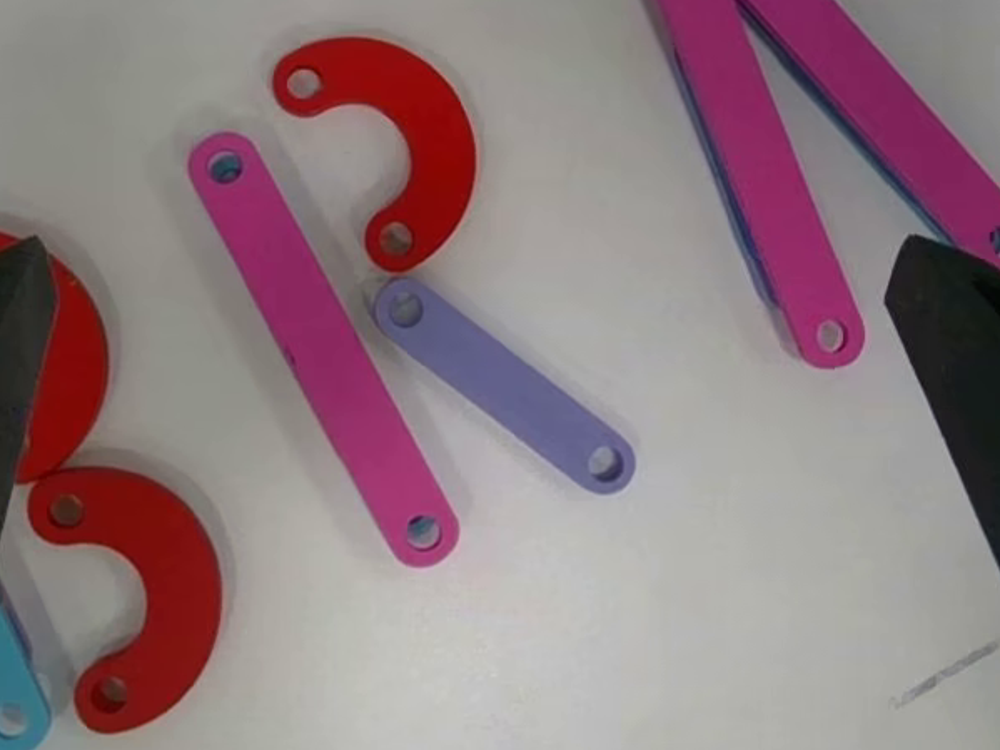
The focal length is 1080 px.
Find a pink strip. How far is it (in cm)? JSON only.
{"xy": [254, 222], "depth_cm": 29.2}
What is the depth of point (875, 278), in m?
0.318
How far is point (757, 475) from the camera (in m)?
0.312
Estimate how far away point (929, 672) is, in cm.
31.4
